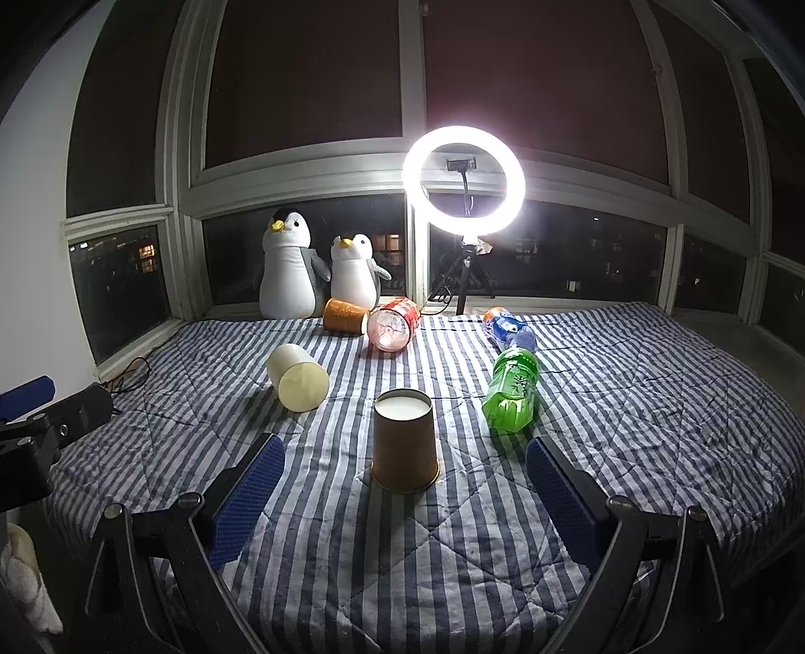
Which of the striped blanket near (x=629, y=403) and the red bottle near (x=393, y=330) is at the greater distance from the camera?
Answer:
the red bottle
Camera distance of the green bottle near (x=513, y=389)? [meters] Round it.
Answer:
about 0.35 meters
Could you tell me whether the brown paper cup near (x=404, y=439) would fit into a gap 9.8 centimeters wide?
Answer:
yes
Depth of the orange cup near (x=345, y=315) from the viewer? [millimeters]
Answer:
about 636 millimeters
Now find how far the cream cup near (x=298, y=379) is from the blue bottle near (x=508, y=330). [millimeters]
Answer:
about 354 millimeters
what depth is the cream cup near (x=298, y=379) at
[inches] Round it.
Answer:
about 16 inches
